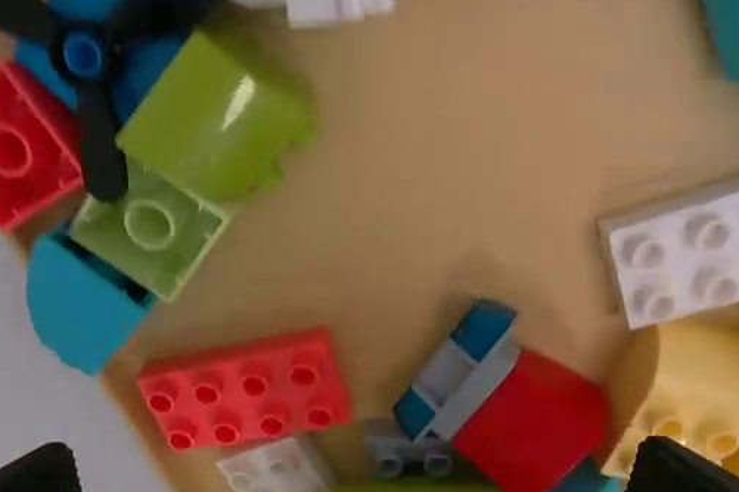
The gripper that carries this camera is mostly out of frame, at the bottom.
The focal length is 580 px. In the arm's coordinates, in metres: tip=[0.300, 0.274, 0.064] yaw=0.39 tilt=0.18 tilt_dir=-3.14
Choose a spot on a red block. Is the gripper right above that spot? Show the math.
Red block: at (531, 424)
Spot straight below the gripper: (402, 271)
Gap right in the picture ≈ 0.040 m
Gap up in the picture ≈ -0.037 m
Picture right, in the arm's axes = (cos(yaw), sin(yaw)) = (cos(0.39), sin(0.39)) = (0.925, 0.380)
Picture up, in the arm's axes = (-sin(yaw), cos(yaw)) = (-0.380, 0.925)
Move = gap right · picture right + gap up · picture up = 0.040 · (0.925, 0.380) + (-0.037) · (-0.380, 0.925) = (0.051, -0.019) m
New position = tip + move = (0.300, 0.274) + (0.051, -0.019) = (0.351, 0.255) m
Length of the move = √(0.051² + (-0.019)²) = 0.054 m
Lined up (within 0.02 m)? 0.054 ≥ 0.02, so no
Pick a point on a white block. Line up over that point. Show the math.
White block: at (717, 242)
Spot straight below the gripper: (402, 271)
Gap right in the picture ≈ 0.085 m
Gap up in the picture ≈ 0.014 m
Picture right, in the arm's axes = (cos(yaw), sin(yaw)) = (cos(0.39), sin(0.39)) = (0.925, 0.380)
Picture up, in the arm's axes = (-sin(yaw), cos(yaw)) = (-0.380, 0.925)
Move = gap right · picture right + gap up · picture up = 0.085 · (0.925, 0.380) + 0.014 · (-0.380, 0.925) = (0.073, 0.045) m
New position = tip + move = (0.300, 0.274) + (0.073, 0.045) = (0.373, 0.319) m
Length of the move = √(0.073² + 0.045²) = 0.086 m
Lined up already (within 0.02 m)? 0.086 ≥ 0.02, so no
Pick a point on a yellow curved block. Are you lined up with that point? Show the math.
Yellow curved block: at (683, 396)
Spot straight below the gripper: (402, 271)
Gap right in the picture ≈ 0.082 m
Gap up in the picture ≈ -0.029 m
Picture right, in the arm's axes = (cos(yaw), sin(yaw)) = (cos(0.39), sin(0.39)) = (0.925, 0.380)
Picture up, in the arm's axes = (-sin(yaw), cos(yaw)) = (-0.380, 0.925)
Move = gap right · picture right + gap up · picture up = 0.082 · (0.925, 0.380) + (-0.029) · (-0.380, 0.925) = (0.087, 0.004) m
New position = tip + move = (0.300, 0.274) + (0.087, 0.004) = (0.387, 0.278) m
Length of the move = √(0.087² + 0.004²) = 0.087 m
Lined up (within 0.02 m)? 0.087 ≥ 0.02, so no
